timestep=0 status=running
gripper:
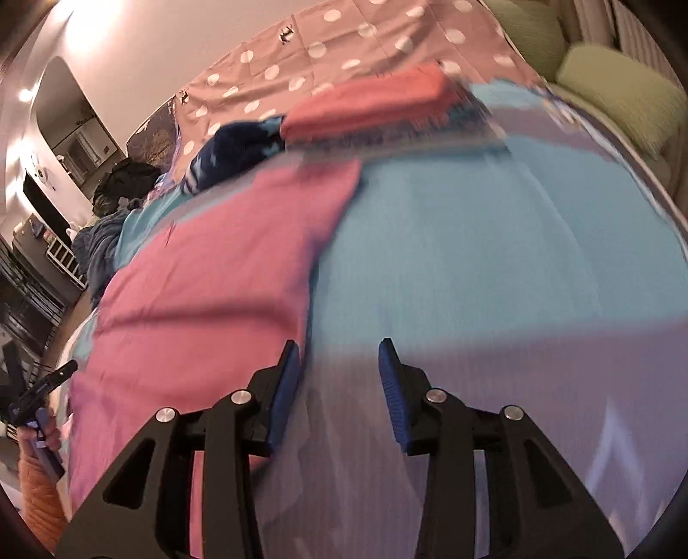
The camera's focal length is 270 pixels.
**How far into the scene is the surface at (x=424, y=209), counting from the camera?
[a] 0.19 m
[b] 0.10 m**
[a]

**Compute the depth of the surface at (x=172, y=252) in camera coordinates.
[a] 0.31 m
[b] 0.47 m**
[a]

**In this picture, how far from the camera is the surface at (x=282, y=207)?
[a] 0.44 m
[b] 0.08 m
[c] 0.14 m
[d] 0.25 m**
[d]

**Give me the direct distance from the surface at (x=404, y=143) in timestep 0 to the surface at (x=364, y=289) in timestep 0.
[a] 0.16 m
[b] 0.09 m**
[a]

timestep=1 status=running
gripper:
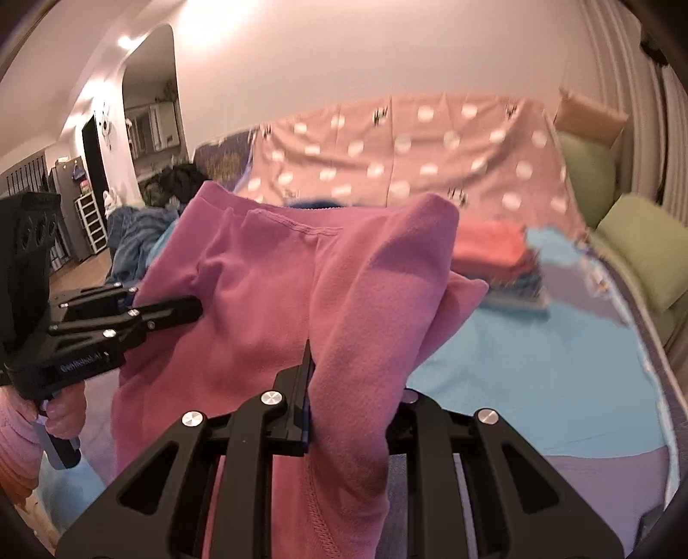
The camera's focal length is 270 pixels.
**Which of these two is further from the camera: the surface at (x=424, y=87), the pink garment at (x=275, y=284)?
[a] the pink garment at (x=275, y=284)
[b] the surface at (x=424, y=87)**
[b]

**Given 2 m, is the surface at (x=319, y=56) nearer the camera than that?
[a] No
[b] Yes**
[b]

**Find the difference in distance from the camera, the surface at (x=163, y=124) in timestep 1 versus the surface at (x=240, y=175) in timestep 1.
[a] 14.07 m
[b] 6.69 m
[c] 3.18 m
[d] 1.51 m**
[d]

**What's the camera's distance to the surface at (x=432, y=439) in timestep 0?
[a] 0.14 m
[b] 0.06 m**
[b]

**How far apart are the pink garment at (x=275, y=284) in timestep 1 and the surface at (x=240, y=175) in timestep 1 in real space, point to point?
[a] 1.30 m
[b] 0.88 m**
[a]

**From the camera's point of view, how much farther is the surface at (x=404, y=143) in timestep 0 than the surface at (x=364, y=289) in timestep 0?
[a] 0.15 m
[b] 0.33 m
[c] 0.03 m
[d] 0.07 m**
[d]

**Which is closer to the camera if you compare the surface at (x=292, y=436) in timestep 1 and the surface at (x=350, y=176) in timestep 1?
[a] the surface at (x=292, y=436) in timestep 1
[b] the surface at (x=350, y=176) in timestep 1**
[a]

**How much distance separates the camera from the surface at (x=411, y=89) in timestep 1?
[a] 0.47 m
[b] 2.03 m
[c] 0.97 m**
[c]

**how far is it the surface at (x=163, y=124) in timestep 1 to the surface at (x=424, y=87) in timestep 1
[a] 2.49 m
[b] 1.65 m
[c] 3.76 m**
[c]

